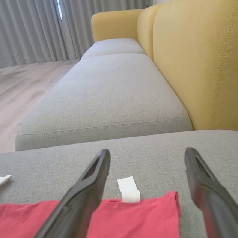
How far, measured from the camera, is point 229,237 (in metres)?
0.052

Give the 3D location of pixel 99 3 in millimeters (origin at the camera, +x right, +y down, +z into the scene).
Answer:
(-297, -1823, 3171)

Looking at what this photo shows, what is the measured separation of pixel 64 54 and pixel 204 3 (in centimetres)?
332.5

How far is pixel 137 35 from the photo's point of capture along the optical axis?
2.515m

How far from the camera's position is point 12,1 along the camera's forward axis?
321.2 centimetres

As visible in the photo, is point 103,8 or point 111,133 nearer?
point 111,133

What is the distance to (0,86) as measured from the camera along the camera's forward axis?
242.7 cm

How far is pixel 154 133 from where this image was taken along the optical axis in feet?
1.777

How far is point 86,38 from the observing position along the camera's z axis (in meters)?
3.399

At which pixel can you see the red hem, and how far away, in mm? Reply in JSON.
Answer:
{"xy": [130, 230], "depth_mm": 203}

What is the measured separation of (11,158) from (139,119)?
330 mm

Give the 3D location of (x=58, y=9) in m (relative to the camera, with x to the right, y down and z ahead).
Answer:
(-0.941, -1.715, 3.239)

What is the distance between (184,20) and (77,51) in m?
3.108

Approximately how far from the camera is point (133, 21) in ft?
8.059

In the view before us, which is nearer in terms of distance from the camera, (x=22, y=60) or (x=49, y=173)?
(x=49, y=173)

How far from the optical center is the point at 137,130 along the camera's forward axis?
542 millimetres

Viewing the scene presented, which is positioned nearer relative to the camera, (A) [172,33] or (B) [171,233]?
(B) [171,233]

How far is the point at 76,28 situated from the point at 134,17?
51.03 inches
